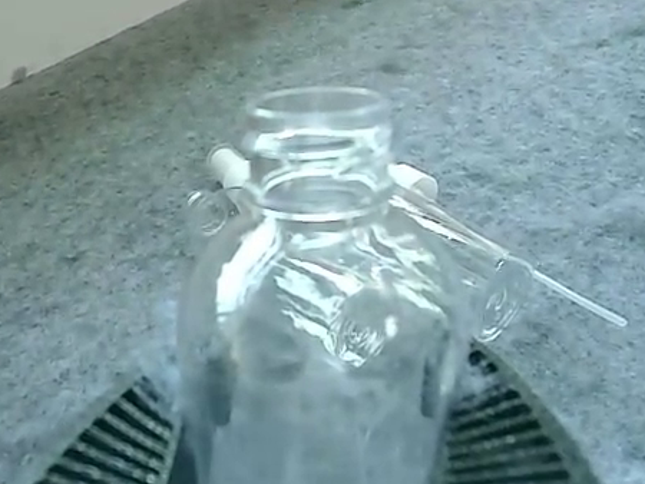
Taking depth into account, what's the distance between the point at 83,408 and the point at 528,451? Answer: 191 mm
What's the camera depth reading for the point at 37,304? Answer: 283 mm
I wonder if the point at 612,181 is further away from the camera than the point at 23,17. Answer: No
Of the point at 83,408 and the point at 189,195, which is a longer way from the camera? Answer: The point at 189,195
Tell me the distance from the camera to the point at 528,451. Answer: 93 mm
